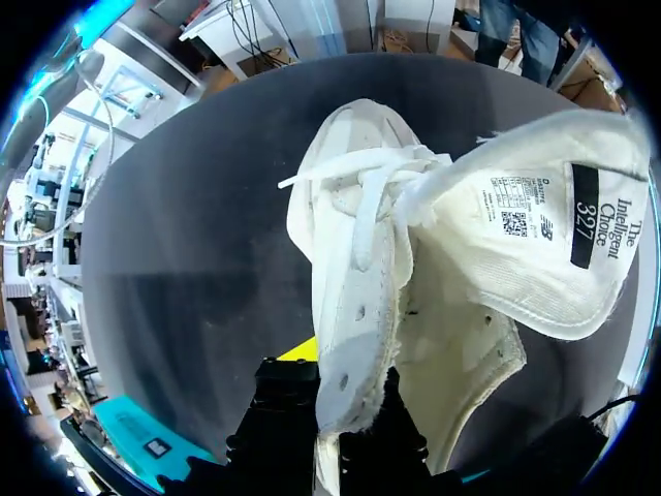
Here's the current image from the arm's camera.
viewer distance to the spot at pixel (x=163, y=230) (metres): 0.257
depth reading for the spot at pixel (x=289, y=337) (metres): 0.210
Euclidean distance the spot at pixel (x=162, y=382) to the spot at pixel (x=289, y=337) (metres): 0.303
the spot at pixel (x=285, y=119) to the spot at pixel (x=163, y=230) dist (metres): 0.234
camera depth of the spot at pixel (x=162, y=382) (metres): 0.256
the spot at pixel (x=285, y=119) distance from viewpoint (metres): 0.223
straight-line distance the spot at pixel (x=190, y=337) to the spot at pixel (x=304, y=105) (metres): 0.333
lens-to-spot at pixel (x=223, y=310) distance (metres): 0.228
